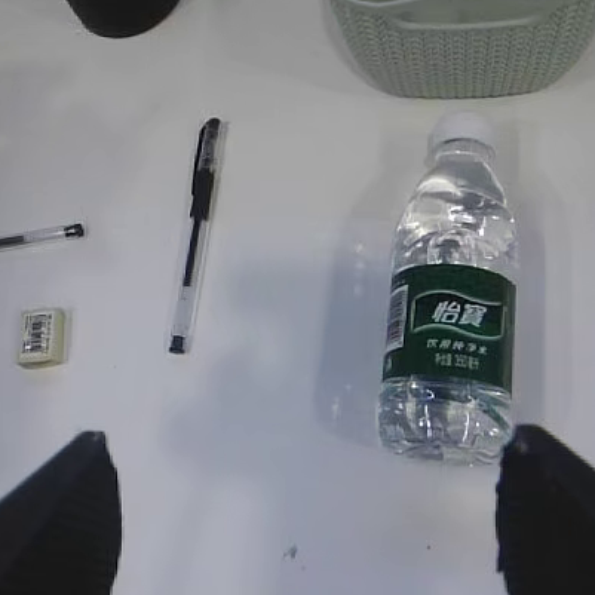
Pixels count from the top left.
If this photo were placed immediately to the left of another photo, would the bottle cap at pixel (457, 125) be closer to the join than to this photo's outer edge? Yes.
Suppose the picture is reflected across a vertical line. Would the bottle cap at pixel (457, 125) then sit to the left or right of the small white barcoded block at pixel (45, 325)? Left.
If this photo were turned upside down, which would then appear lower in it: the bottle cap at pixel (457, 125) or the small white barcoded block at pixel (45, 325)? The bottle cap.
